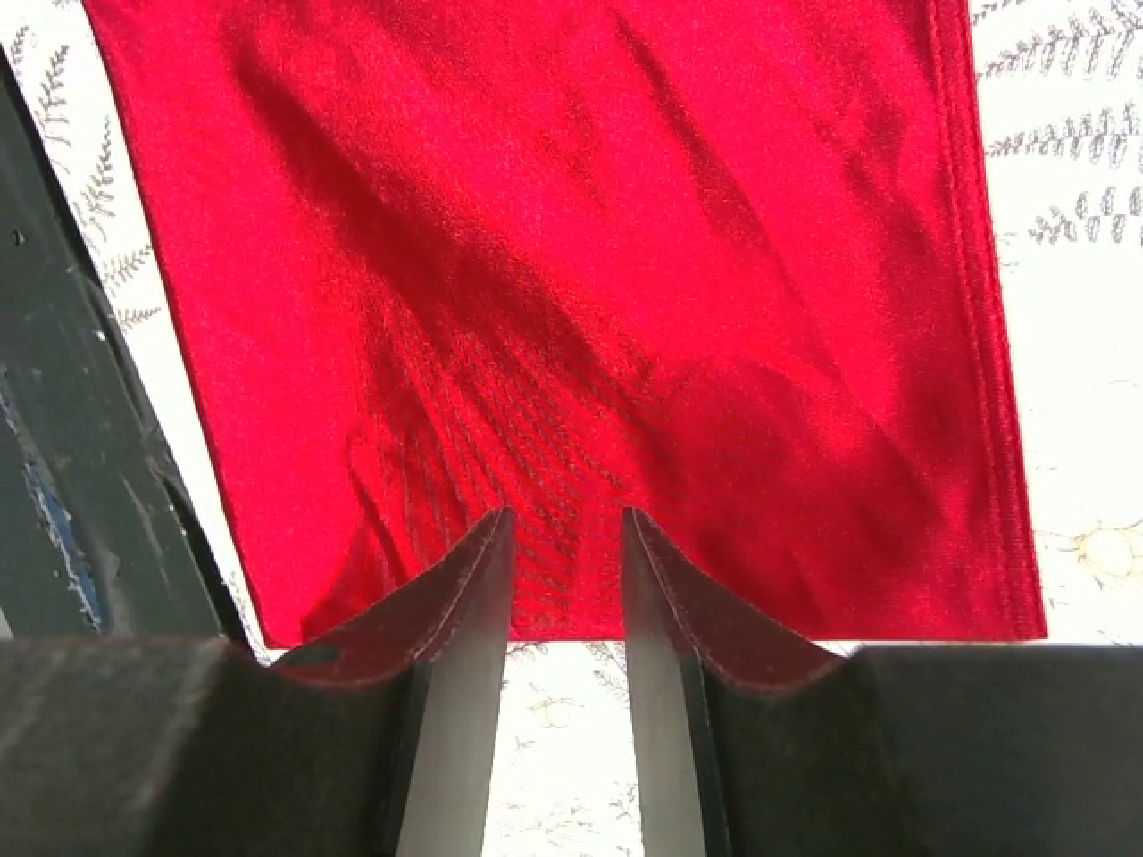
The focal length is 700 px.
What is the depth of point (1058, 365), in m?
0.169
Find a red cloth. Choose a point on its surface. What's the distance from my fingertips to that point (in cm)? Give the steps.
Where the fingertips would meet: at (565, 526), depth: about 14.9 cm
Red cloth: at (568, 263), depth: about 19.8 cm
Forward = object depth - fingertip depth = 19.8 - 14.9 = 4.9 cm
Right of the fingertips: about 0.0 cm
Down from the fingertips: about -6.8 cm
Distance = sqrt(forward^2 + right^2 + down^2) = sqrt(4.9^2 + 0.0^2 + (-6.8)^2) = 8.4 cm
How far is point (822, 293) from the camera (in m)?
0.180
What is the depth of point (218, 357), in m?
0.246
